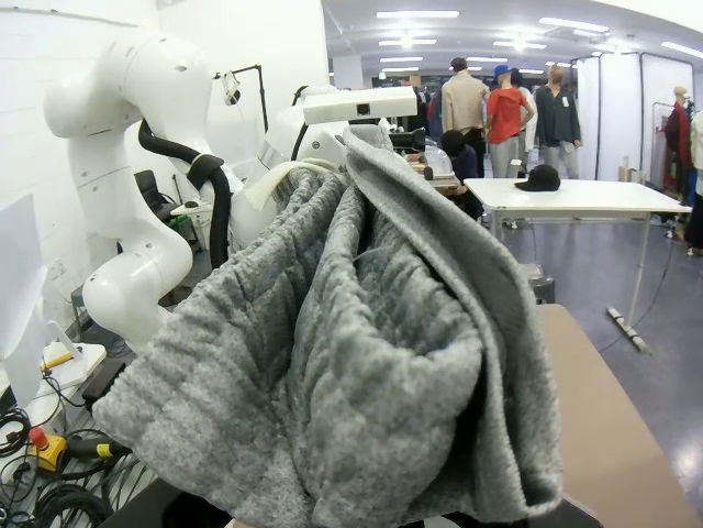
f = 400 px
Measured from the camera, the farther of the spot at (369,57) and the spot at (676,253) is the spot at (369,57).
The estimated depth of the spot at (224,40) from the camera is 3.1 m.
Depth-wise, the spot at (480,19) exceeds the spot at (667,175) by 0.8 m.
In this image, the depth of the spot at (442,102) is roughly 3.6 m.
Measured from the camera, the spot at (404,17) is 4.2 m away.
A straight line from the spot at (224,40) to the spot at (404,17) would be 2.4 m long.
